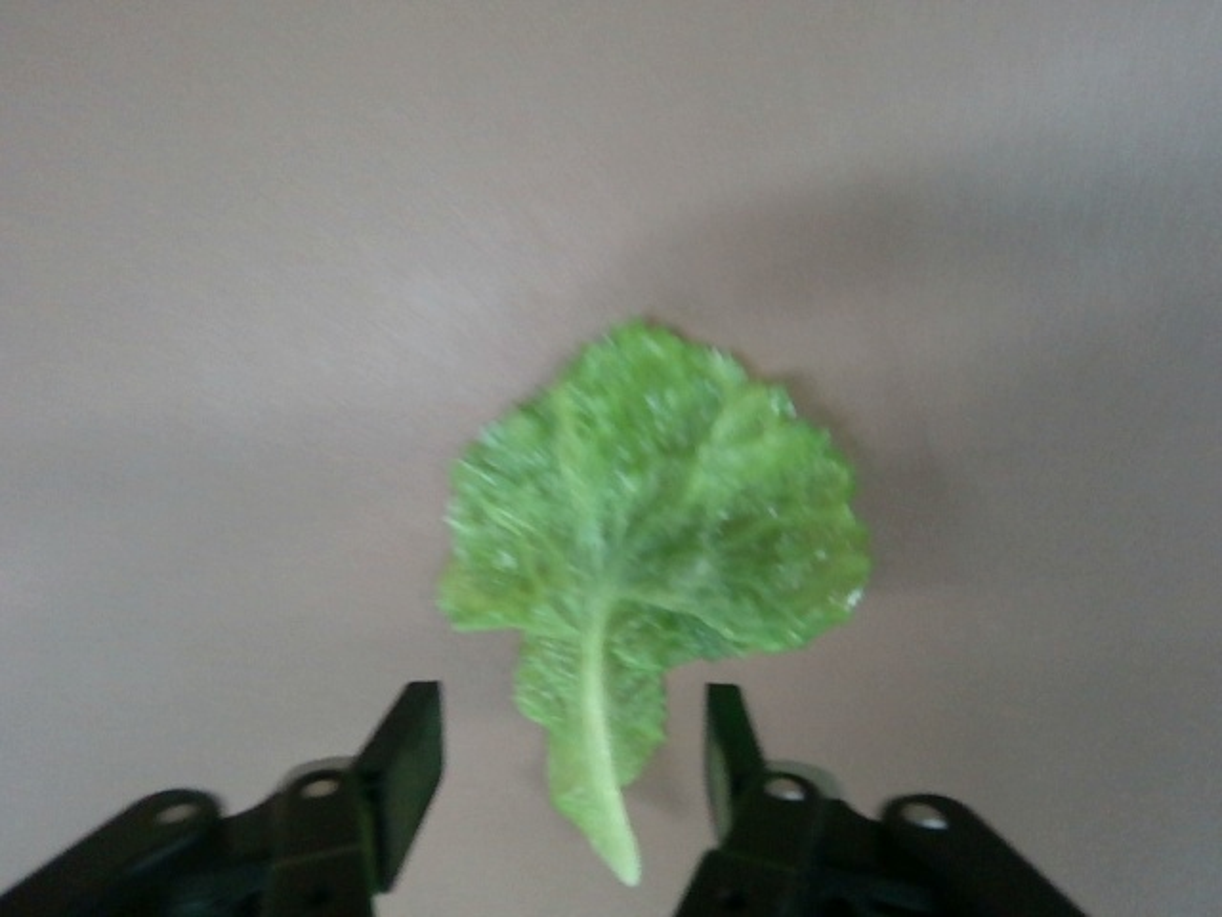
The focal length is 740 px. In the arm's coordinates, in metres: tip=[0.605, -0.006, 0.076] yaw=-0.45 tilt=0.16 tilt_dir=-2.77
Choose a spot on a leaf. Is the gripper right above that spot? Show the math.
Leaf: at (650, 533)
Spot straight below the gripper: (607, 624)
Offset right in the image ~ 0.014 m
Offset up in the image ~ 0.029 m
Image right, in the arm's axes = (cos(yaw), sin(yaw)) = (cos(-0.45), sin(-0.45)) = (0.900, -0.435)
Image up, in the arm's axes = (-sin(yaw), cos(yaw)) = (0.435, 0.900)
Move = offset right * image right + offset up * image up = 0.014 * (0.900, -0.435) + 0.029 * (0.435, 0.900) = (0.025, 0.020) m
New position = tip + move = (0.605, -0.006) + (0.025, 0.020) = (0.630, 0.014) m
Length of the move = sqrt(0.025**2 + 0.020**2) = 0.032 m
Lined up (within 0.02 m)? 0.032 >= 0.02, so no
